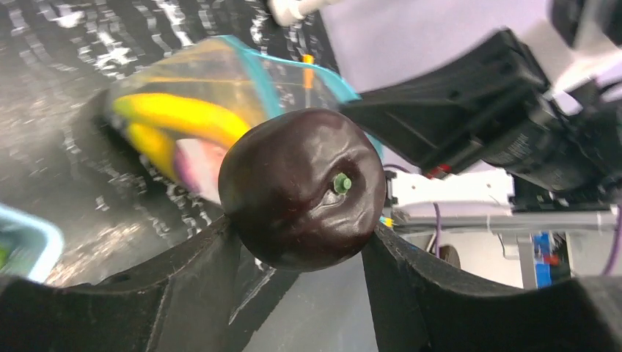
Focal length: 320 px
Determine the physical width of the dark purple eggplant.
approximately 6.1 cm
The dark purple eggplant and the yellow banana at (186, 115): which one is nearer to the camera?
the dark purple eggplant
